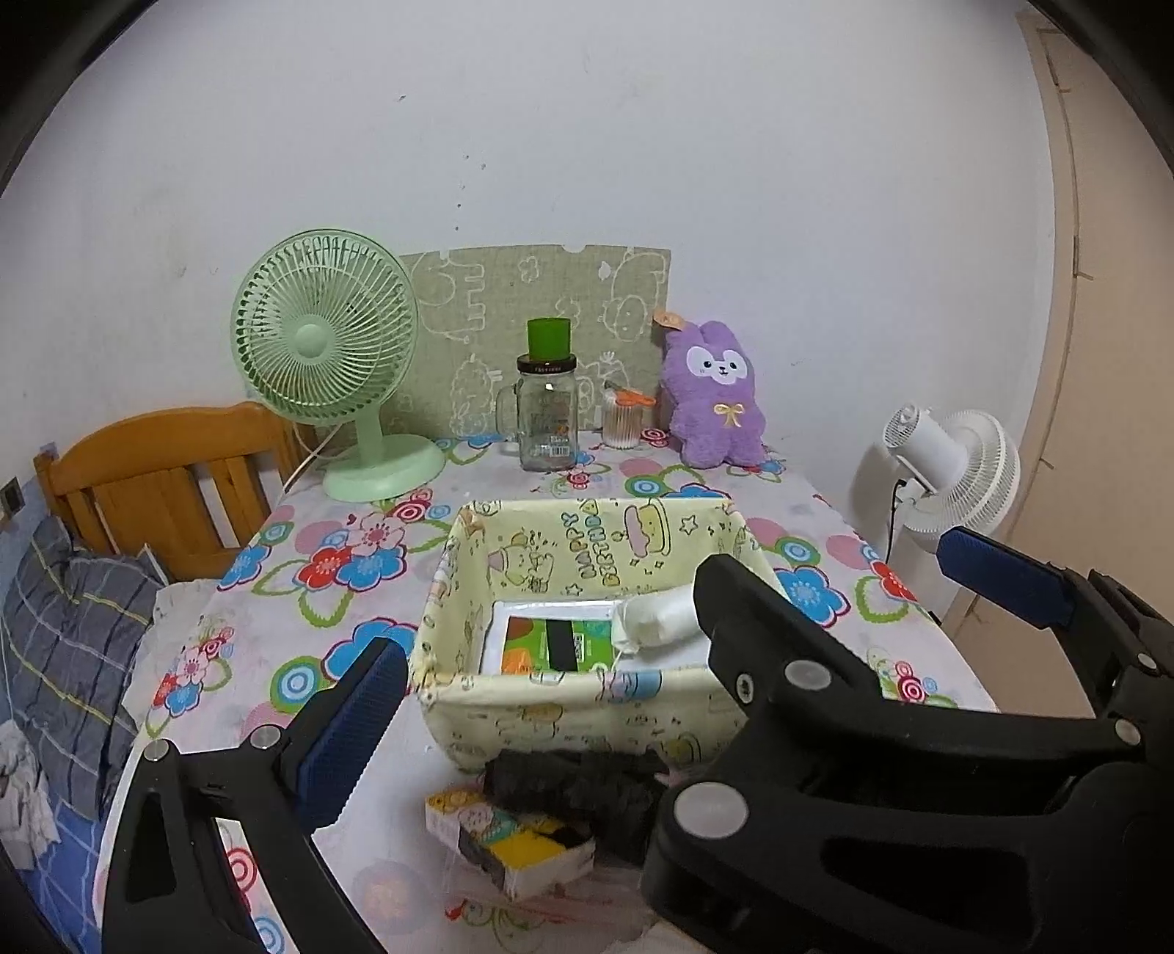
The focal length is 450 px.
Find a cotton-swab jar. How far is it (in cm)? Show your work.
Position in the image: (624, 423)
Opposite edges: (603, 414), (648, 424)
Apparent size = √((648 − 603)² + (424 − 414)²) = 46 px
True size ≈ 6.6 cm
Depth = focal length × true size ÷ apparent size = 450 × 6.6 ÷ 46 = 64.6 cm
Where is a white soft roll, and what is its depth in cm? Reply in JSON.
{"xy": [656, 616], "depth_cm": 23.8}
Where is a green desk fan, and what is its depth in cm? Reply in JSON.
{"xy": [327, 351], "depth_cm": 36.3}
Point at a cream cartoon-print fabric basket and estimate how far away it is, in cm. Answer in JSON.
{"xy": [463, 580], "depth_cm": 26.8}
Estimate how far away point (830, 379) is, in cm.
69.7
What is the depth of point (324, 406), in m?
0.41
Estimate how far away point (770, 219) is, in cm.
54.5
